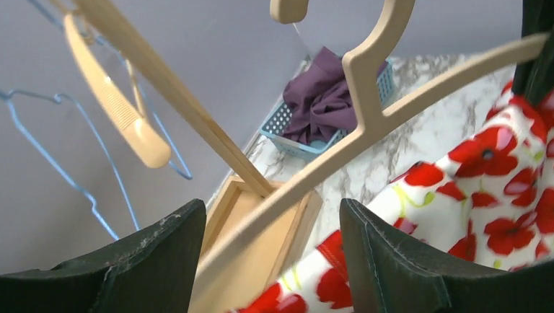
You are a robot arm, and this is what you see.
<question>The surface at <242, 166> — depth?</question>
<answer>60.2 cm</answer>
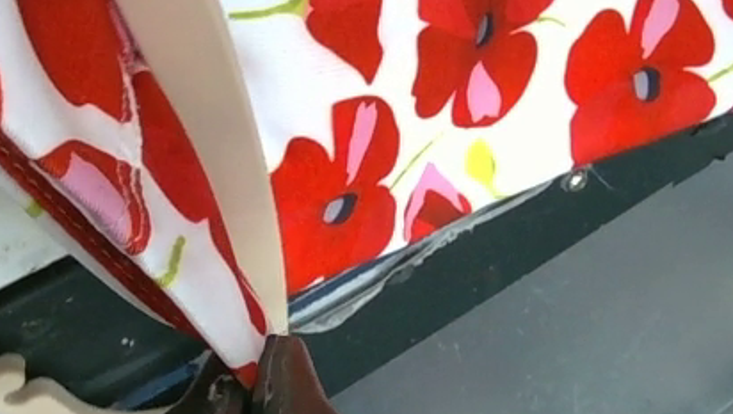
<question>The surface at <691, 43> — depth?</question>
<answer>26.6 cm</answer>
